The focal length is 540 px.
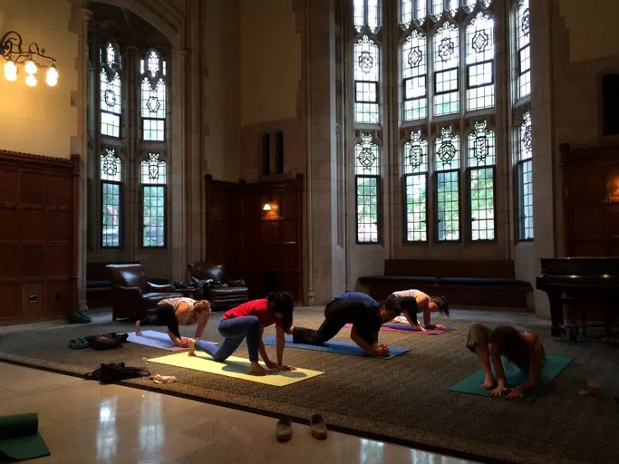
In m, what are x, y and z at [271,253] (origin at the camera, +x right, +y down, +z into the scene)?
(-0.87, 0.49, 12.35)

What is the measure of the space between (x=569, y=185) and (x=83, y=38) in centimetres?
874

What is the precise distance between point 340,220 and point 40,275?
252 inches

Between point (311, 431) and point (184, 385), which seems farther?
point (184, 385)

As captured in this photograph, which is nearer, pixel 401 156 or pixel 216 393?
pixel 216 393

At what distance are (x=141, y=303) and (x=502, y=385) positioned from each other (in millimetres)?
6480

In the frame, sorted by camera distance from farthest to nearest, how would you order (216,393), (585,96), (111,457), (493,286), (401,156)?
(401,156)
(493,286)
(585,96)
(216,393)
(111,457)

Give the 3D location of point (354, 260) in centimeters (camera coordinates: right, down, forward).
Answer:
(108, 68, 1287)

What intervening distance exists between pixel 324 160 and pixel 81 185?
5.08 meters

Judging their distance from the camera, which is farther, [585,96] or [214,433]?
[585,96]

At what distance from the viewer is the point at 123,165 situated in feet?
45.5

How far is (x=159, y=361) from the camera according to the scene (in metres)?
5.71

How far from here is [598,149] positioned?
8508mm

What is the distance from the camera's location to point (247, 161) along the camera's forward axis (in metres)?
13.0

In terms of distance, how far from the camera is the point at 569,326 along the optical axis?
7.10 metres

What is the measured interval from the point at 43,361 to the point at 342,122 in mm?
8925

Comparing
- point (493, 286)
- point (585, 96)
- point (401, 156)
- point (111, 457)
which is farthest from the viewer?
point (401, 156)

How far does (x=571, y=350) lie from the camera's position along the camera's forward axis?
6434mm

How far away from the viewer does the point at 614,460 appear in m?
2.97

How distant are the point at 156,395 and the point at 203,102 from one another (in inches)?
350

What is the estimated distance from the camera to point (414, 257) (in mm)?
12930

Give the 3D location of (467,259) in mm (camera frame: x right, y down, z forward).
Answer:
(3553, 623, 12195)

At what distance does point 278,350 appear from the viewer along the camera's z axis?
16.5ft
